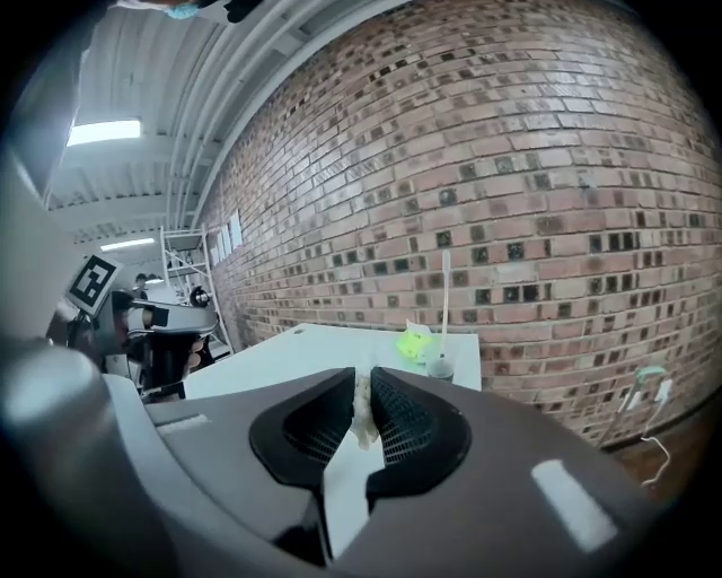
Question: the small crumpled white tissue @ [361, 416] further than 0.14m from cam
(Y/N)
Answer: N

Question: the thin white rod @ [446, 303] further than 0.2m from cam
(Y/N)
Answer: Y

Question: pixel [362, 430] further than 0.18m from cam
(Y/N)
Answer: N

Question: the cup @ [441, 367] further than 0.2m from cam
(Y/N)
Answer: Y

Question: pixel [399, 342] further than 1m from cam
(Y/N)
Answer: N

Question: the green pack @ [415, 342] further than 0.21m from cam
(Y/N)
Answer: Y

